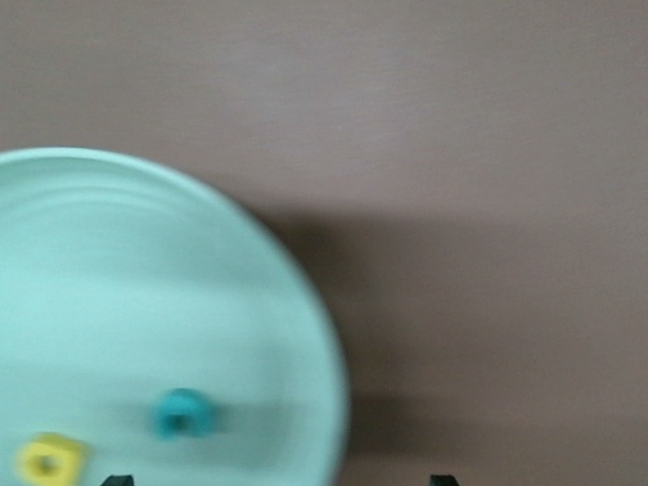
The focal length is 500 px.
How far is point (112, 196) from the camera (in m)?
0.19
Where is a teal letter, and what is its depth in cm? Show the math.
Location: (183, 413)
Endpoints: (154, 414), (214, 414)
Span in pixels = 214 - 154 = 60 px
Physical span ≈ 2.6 cm
Distance from the camera = focal length * physical span / span in pixels = 500 * 2.6 / 60 = 21.7 cm
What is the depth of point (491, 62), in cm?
18.7
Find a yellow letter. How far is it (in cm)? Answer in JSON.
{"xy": [50, 462], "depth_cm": 22.2}
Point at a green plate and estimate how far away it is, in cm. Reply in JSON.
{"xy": [94, 305], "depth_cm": 20.5}
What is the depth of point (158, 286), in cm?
20.3
